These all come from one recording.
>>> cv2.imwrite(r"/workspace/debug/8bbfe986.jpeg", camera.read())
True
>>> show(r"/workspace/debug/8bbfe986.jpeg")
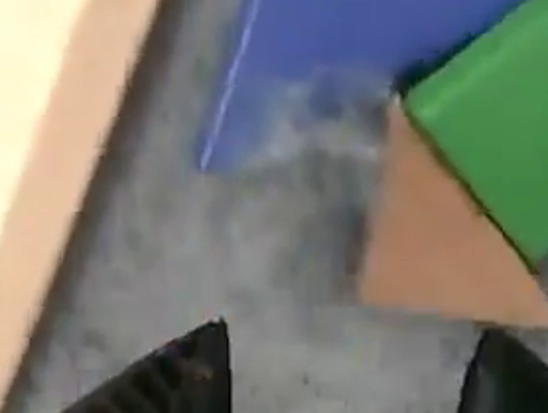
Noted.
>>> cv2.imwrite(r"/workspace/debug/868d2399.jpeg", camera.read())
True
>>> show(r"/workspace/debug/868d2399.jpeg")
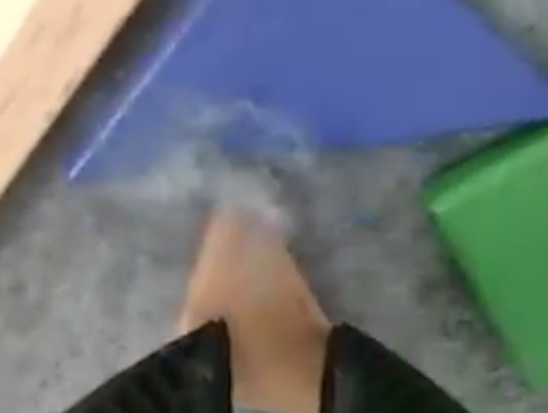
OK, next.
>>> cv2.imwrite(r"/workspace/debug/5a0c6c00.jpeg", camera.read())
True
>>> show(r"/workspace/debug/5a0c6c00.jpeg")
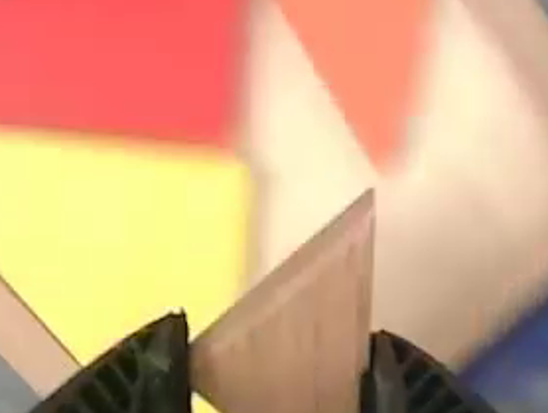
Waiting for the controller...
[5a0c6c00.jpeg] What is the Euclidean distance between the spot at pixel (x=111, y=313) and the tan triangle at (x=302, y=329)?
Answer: 0.061 metres
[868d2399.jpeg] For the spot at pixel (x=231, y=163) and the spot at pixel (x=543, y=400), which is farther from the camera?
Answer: the spot at pixel (x=543, y=400)
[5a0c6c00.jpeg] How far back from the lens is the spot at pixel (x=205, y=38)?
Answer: 0.169 metres
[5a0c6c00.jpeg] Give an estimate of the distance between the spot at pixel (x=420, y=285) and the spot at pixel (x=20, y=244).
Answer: 0.080 metres
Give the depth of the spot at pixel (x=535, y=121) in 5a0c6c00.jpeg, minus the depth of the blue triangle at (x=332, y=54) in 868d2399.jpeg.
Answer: 0.077 metres
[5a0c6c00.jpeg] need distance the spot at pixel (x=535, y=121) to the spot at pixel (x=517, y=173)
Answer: 0.011 metres
